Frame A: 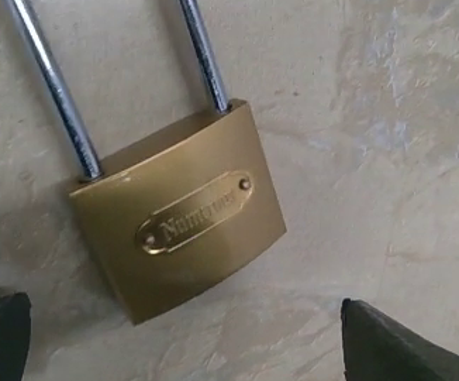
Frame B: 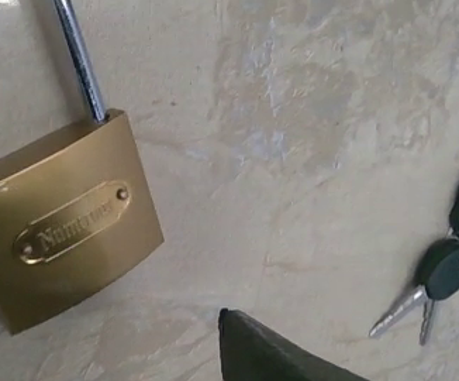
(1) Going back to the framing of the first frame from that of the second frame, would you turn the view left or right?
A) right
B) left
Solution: B) left
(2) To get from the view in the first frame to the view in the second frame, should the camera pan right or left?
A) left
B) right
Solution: B) right
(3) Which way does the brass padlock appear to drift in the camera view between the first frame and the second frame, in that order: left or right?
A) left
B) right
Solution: A) left
